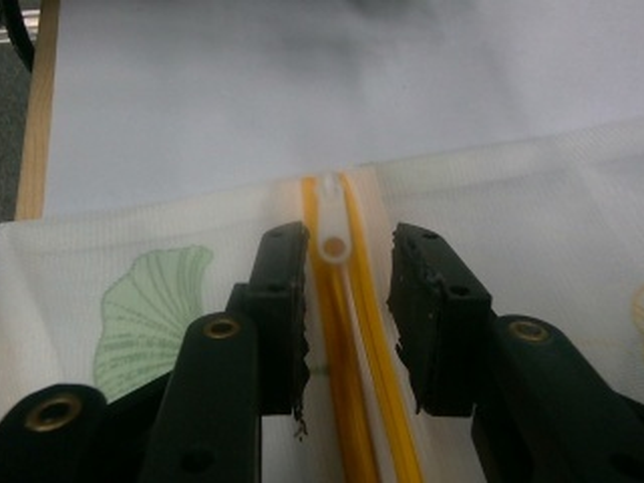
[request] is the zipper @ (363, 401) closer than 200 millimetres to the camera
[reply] Yes.
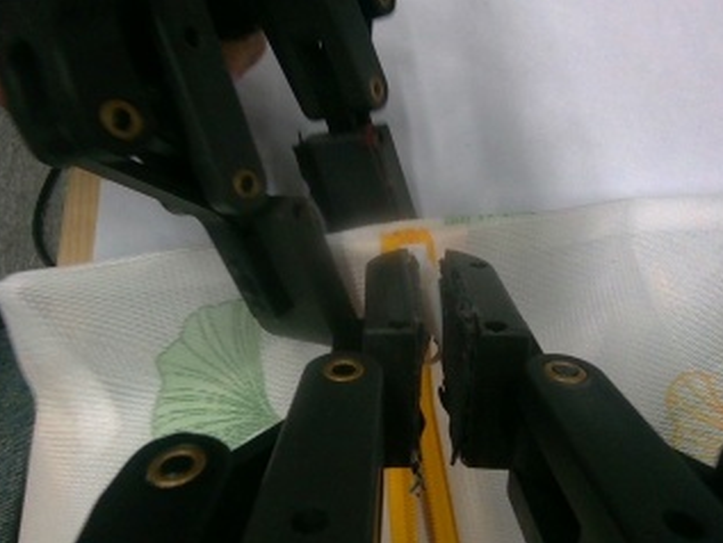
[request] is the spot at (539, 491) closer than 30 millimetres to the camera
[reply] No.
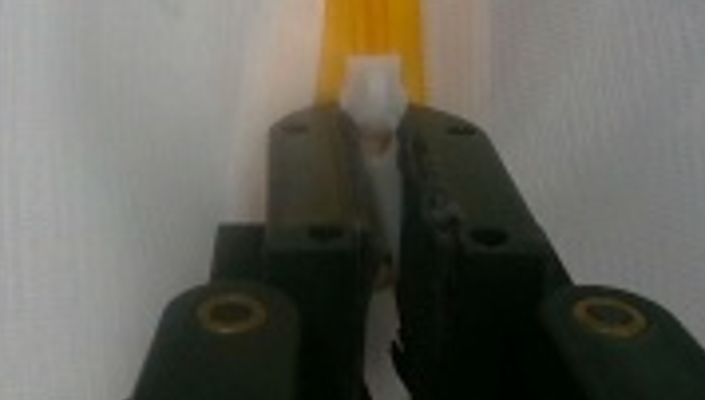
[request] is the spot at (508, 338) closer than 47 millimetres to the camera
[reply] No.
